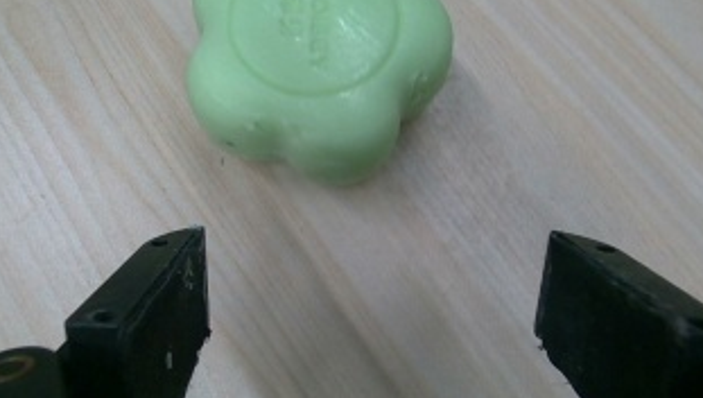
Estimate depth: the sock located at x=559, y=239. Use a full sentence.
I don't see the sock anywhere in the frame.
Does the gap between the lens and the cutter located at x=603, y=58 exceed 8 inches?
The camera can't see the cutter from here.
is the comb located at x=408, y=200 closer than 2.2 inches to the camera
The camera can't see the comb from here.
What distance is the surface at x=299, y=188 from the camera at? Use a full sentence.
The camera sees the surface at x=299, y=188 at a depth of 5.5 inches.
The surface at x=317, y=254 and the surface at x=317, y=109: distance? Use a full sentence.
Measured point to point, the surface at x=317, y=254 and the surface at x=317, y=109 are 1.8 inches apart.
